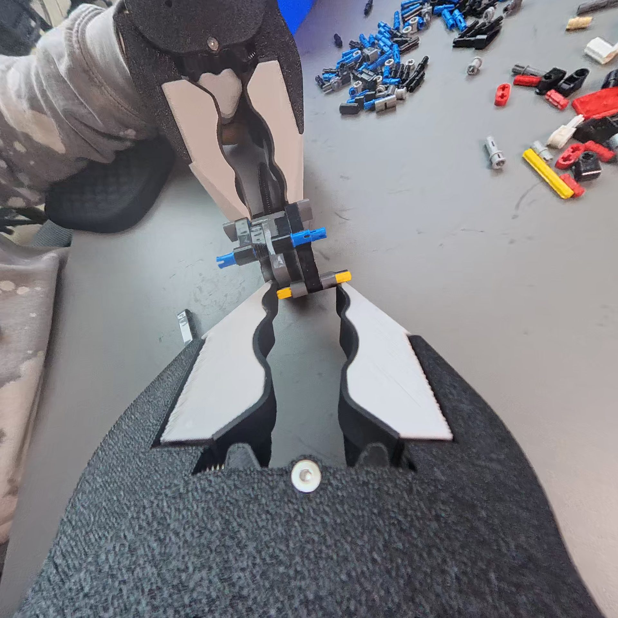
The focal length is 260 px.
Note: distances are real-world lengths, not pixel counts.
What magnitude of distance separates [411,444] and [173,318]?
0.674 ft

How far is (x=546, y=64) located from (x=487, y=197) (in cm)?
11.3

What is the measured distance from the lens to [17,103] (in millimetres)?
248

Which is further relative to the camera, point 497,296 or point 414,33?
point 414,33

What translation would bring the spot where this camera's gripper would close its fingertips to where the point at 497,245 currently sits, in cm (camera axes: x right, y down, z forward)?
(10.9, -2.2, -0.3)

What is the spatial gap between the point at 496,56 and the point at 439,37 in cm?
5.6

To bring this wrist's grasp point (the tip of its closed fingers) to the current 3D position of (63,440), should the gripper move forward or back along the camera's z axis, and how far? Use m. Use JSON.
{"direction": "forward", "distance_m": 0.056}

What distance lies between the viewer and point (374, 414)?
68 millimetres

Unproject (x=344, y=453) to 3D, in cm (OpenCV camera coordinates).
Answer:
(1.9, 7.8, 14.1)

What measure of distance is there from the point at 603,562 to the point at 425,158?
0.733ft

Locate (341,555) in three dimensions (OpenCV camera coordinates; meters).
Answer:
(0.005, 0.040, 0.042)

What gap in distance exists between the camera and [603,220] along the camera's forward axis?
0.137m

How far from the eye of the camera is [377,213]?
183 mm

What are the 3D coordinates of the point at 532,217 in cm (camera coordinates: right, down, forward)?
(12.8, -5.3, 14.9)

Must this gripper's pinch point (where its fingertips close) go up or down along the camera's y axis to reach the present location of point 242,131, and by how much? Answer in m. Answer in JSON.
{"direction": "up", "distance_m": 0.128}

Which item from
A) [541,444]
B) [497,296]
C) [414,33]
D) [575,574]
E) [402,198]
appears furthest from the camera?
[414,33]

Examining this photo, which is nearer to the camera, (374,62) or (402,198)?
(402,198)

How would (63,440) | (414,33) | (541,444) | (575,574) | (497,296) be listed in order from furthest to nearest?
1. (414,33)
2. (63,440)
3. (497,296)
4. (541,444)
5. (575,574)

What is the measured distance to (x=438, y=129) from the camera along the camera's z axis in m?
0.189

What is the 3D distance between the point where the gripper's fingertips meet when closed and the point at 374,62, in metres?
0.221

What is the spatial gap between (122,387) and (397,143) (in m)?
0.288

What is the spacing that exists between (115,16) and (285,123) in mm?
96

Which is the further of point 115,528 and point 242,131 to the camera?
point 242,131

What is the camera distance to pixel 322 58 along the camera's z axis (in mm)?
263

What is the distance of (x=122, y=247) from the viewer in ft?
0.881

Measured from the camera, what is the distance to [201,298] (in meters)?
0.211

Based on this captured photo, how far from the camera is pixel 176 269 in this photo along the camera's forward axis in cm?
23.2
